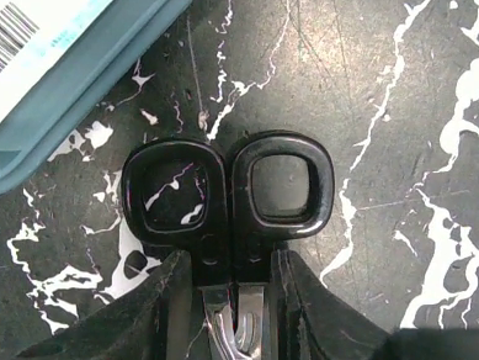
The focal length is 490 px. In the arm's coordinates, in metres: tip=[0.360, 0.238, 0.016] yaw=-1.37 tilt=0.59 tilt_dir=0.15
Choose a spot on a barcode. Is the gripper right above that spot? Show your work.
Barcode: at (0, 40)
Where the gripper would land: (231, 258)
Error right in the picture ≈ -0.059 m
Error up in the picture ≈ 0.063 m
Picture right, in the arm's axes = (cos(yaw), sin(yaw)) = (cos(-1.37), sin(-1.37)) = (0.199, -0.980)
Picture up, in the arm's axes = (-sin(yaw), cos(yaw)) = (0.980, 0.199)
Move = error right × picture right + error up × picture up = -0.059 × (0.199, -0.980) + 0.063 × (0.980, 0.199) = (0.050, 0.070) m
Target = tip + move = (0.360, 0.238) + (0.050, 0.070) = (0.410, 0.308) m
Distance to move = √(0.050² + 0.070²) = 0.086 m
Lined up (within 0.02 m)? 0.086 ≥ 0.02, so no
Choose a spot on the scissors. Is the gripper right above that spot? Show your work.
Scissors: at (228, 195)
Where the gripper would land: (231, 258)
Error right in the picture ≈ -0.001 m
Error up in the picture ≈ 0.020 m
Picture right, in the arm's axes = (cos(yaw), sin(yaw)) = (cos(-1.37), sin(-1.37)) = (0.199, -0.980)
Picture up, in the arm's axes = (-sin(yaw), cos(yaw)) = (0.980, 0.199)
Move = error right × picture right + error up × picture up = -0.001 × (0.199, -0.980) + 0.020 × (0.980, 0.199) = (0.019, 0.005) m
Target = tip + move = (0.360, 0.238) + (0.019, 0.005) = (0.379, 0.243) m
Distance to move = √(0.019² + 0.005²) = 0.01965 m
Lined up (within 0.02 m)? 0.01965 < 0.02, so yes
